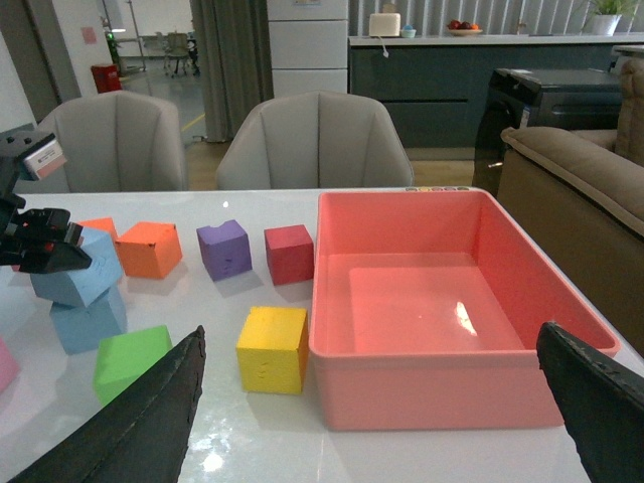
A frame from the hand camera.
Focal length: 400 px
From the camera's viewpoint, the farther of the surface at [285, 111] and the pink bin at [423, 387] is the surface at [285, 111].
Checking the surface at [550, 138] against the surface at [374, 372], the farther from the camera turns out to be the surface at [550, 138].
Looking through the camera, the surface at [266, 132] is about 40 inches away.
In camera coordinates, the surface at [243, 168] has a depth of 40 inches.
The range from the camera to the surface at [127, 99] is 40 inches.
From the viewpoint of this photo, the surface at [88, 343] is 18 inches away.
